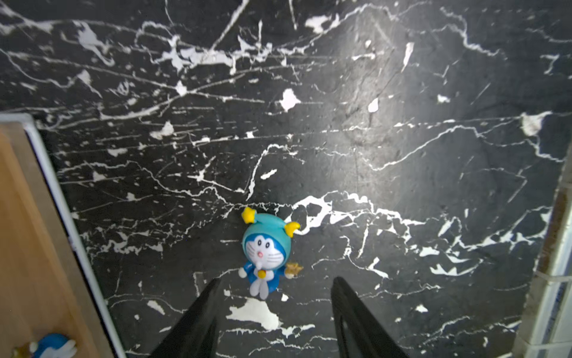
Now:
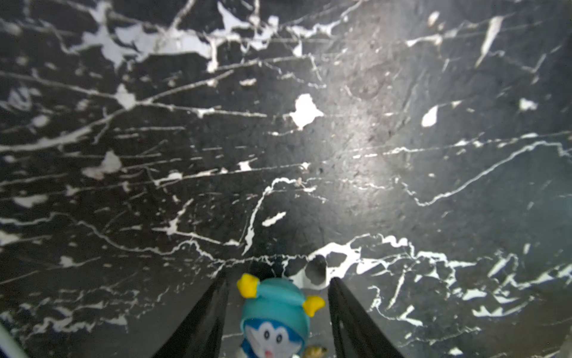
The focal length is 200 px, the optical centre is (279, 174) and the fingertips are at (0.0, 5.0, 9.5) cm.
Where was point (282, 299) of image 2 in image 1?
[271, 222]
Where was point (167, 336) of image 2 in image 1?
[189, 264]
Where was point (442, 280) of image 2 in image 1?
[400, 236]
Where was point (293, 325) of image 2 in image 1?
[278, 239]
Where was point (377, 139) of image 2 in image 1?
[338, 119]
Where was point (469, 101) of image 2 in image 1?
[400, 95]
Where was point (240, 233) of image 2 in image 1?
[245, 183]
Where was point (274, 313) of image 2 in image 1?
[265, 230]
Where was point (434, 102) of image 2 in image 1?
[375, 96]
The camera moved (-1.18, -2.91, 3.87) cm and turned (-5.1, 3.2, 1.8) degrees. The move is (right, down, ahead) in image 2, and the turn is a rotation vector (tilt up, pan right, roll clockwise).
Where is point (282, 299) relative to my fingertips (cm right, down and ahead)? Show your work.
In image 1: (271, 222)
Lens distortion: small
With the camera's turn undone = (271, 222) rotated by (5.1, -3.2, -1.8) degrees = (261, 204)
Parallax in y = 204 - 299 = -95 px
Pixels from centre = 204 - 174 = 30 px
Depth = (focal length · move down - pixels from centre · move ahead) / parallax = (200 · (-2.91) - 30 · 3.87) / (-95) = (-582 - 116.1) / (-95) = -698.1 / (-95) = 7.3 cm
Right of the camera ≈ 0.1 cm
Down from the camera ≈ 4.3 cm
From the fingertips = (right, down, depth) - fingertips = (0.1, 4.3, 7.3) - (0.0, 5.0, 9.5) = (0.1, -0.7, -2.2) cm
Between the fingers? maybe
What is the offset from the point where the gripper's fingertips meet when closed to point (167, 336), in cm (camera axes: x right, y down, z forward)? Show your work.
In image 1: (189, 264)
Lens distortion: small
With the camera's turn undone = (189, 264) rotated by (5.1, -3.2, -1.8) degrees = (181, 248)
Parallax in y = 248 - 336 = -88 px
Pixels from centre = 248 - 174 = 74 px
Depth = (focal length · move down - pixels from centre · move ahead) / parallax = (200 · (-2.91) - 74 · 3.87) / (-88) = (-582 - 286.38) / (-88) = -868.38 / (-88) = 9.9 cm
Right of the camera ≈ -5.5 cm
Down from the camera ≈ 7.5 cm
From the fingertips = (right, down, depth) - fingertips = (-5.5, 7.5, 9.9) - (0.0, 5.0, 9.5) = (-5.5, 2.5, 0.4) cm
Between the fingers? no
